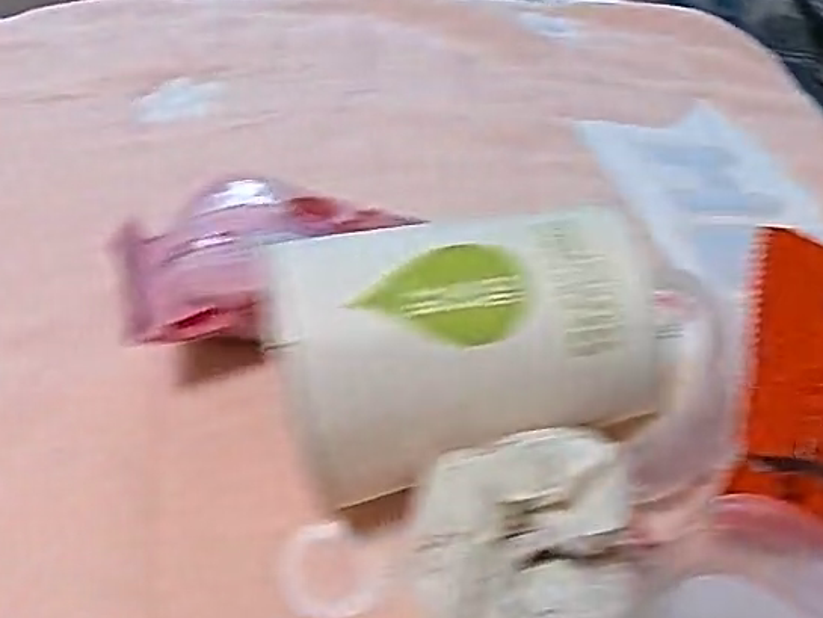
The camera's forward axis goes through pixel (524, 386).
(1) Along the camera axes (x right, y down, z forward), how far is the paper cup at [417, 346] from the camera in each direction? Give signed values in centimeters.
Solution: (-2.2, -1.1, 18.9)
